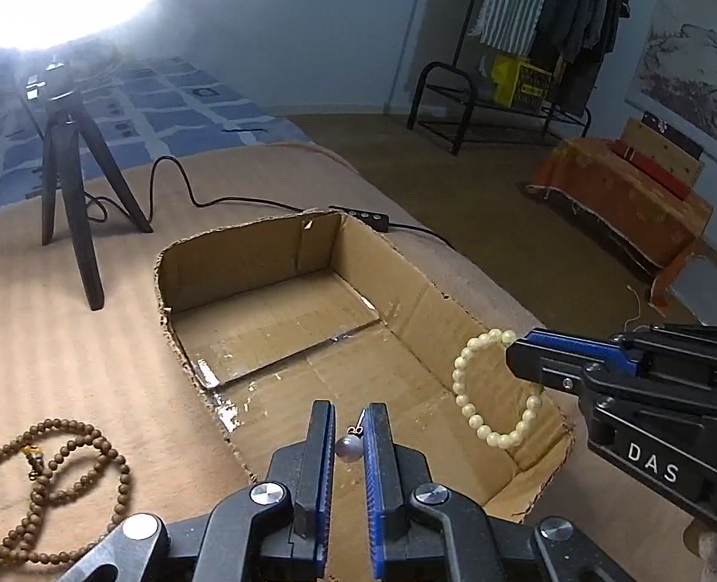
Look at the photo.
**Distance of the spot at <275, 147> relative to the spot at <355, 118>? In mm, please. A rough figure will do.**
1421 mm.

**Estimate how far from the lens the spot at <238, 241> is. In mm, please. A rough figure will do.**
296 mm.

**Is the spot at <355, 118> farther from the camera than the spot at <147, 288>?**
Yes.

